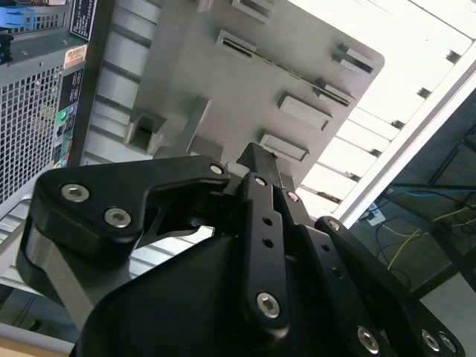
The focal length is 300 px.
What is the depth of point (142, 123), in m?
0.324
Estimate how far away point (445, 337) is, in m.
0.085
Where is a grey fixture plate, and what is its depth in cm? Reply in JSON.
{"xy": [189, 67], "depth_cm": 30.0}
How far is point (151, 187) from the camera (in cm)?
9.1
